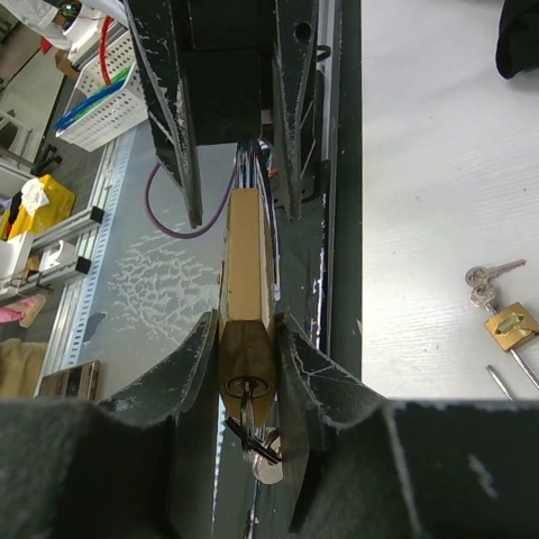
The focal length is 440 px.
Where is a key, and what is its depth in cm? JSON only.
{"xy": [477, 275], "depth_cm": 35.7}
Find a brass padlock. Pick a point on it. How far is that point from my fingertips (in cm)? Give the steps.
Where the fingertips would meet: pixel (249, 320), depth ~ 14.9 cm
Brass padlock: pixel (513, 326), depth ~ 31.9 cm
Ahead = object depth - fingertip depth = 31.9 - 14.9 = 17.0 cm
Right of the fingertips ~ 19.2 cm
Down from the fingertips ~ 2.4 cm
Distance = sqrt(ahead**2 + right**2 + down**2) = sqrt(17.0**2 + 19.2**2 + 2.4**2) = 25.8 cm
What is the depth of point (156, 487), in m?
0.032
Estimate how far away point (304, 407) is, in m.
0.072
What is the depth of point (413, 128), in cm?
45.6
